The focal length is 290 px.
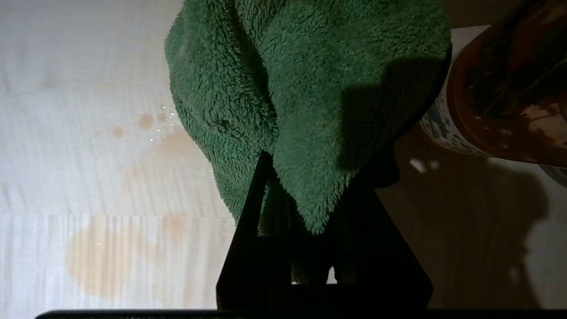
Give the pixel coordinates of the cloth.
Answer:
(305, 89)

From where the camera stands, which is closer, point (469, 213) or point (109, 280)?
point (469, 213)

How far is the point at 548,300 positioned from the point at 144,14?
1.382ft

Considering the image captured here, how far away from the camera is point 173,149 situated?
276 mm

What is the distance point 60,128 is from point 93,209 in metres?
0.093

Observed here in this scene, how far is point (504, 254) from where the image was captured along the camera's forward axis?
0.221 m

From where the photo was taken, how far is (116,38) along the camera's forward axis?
0.923 feet

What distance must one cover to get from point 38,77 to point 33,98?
24 millimetres

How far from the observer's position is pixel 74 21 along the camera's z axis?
29.0cm

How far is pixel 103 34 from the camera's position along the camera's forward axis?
28.4cm

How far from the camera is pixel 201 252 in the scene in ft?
0.907

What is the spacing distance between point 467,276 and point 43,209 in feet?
1.389

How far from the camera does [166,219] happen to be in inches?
11.12

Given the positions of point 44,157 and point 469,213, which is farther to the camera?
point 44,157

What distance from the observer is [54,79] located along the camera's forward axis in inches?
11.79

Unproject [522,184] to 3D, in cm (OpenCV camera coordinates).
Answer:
(18.1, 1.8, 21.5)

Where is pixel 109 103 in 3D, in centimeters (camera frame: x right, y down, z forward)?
(-17.7, -5.8, 28.8)
